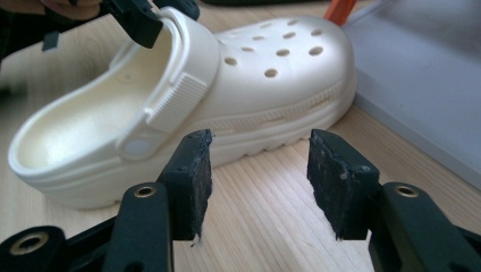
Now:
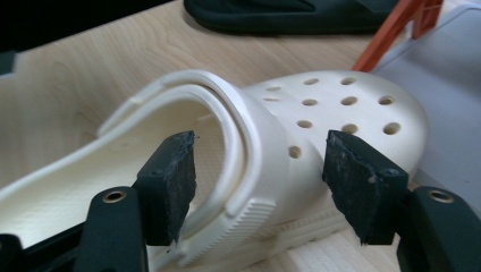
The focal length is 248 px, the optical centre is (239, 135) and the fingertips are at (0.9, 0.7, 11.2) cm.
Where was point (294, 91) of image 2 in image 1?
[249, 32]
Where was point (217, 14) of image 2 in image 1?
out of view
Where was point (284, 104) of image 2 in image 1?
[238, 40]
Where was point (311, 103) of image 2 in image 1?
[259, 38]
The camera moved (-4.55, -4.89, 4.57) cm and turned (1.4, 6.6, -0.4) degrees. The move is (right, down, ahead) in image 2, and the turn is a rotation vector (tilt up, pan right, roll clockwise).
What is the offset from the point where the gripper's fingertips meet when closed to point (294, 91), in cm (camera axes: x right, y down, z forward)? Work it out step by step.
Match in image 1: (249, 32)
Lens distortion: small
Without the rotation = (249, 32) rotated by (-1.4, -6.6, 0.4) degrees = (221, 39)
Disparity in x = 221 − 294 = -73 px
Pixels from centre = 221 − 239 = -18 px
Depth = (focal length × move right − pixels from centre × move ahead) ÷ disparity = (248 × (-4.55) − (-18) × 4.57) ÷ (-73) = (-1128.4 − (-82.26)) ÷ (-73) = -1046.14 ÷ (-73) = 14.3 cm
Right of the camera = (x − centre x) × depth ÷ focal length = (294 − 239) × 14.3 ÷ 248 = 3.2 cm
Down from the camera = (y − centre y) × depth ÷ focal length = (91 − 135) × 14.3 ÷ 248 = -2.5 cm
Offset = (right, down, depth) − fingertips = (3.2, -2.5, 14.3) − (0.9, 0.7, 11.2) = (2.3, -3.2, 3.1) cm
Between the fingers? no
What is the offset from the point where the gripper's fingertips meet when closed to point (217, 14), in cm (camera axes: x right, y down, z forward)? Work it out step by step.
Match in image 1: out of view, so can't triangulate
Depth by eye ≈ 28.7 cm
Right of the camera ≈ -2.7 cm
Down from the camera ≈ -14.2 cm
Offset = (right, down, depth) − fingertips = (-2.7, -14.2, 28.7) − (0.9, 0.7, 11.2) = (-3.6, -14.9, 17.5) cm
Between the fingers? no
